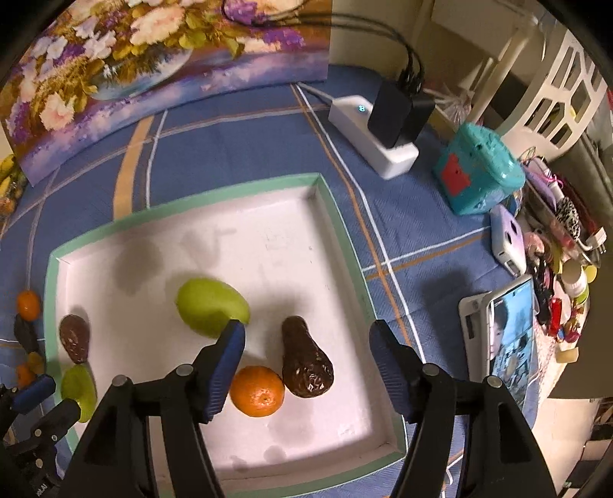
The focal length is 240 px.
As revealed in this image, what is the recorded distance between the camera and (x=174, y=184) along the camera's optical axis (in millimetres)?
190

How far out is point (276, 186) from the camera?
0.582 feet

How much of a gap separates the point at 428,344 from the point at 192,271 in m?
0.199

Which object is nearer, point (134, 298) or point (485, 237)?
point (134, 298)

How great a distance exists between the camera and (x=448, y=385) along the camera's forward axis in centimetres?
6.1

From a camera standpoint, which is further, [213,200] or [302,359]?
[213,200]

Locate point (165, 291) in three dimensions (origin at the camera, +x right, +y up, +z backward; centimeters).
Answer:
(-11.0, -2.2, -16.1)

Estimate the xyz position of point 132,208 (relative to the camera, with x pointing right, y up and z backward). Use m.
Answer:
(-0.166, 0.052, -0.177)

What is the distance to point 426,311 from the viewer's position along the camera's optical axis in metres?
0.176

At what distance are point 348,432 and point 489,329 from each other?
0.127 meters

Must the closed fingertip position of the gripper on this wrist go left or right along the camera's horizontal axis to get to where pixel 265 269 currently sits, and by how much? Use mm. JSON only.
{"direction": "left", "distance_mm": 31}

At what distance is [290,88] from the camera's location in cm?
26.8

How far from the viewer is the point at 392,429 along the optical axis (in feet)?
0.424

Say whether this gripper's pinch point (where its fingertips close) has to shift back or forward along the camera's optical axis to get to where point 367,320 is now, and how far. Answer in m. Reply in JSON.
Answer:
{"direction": "forward", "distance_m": 0.021}

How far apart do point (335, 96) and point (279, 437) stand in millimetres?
389

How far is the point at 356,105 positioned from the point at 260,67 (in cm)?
15.1

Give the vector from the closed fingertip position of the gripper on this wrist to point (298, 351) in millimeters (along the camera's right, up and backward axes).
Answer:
(-5, -16, -3)

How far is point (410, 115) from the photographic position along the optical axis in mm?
154

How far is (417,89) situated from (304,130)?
13.5cm

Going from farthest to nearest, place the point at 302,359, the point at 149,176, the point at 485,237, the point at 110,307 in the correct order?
the point at 485,237 > the point at 149,176 > the point at 110,307 > the point at 302,359

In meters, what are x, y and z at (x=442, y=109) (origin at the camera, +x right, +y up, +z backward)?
(0.235, 0.263, -0.288)

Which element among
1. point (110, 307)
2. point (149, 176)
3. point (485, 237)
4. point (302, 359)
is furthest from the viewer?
point (485, 237)

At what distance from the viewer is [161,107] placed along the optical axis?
23.2 centimetres

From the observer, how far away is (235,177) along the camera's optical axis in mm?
199

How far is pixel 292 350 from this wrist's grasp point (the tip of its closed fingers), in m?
0.019

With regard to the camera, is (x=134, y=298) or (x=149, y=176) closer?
(x=134, y=298)

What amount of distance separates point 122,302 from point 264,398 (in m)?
0.142
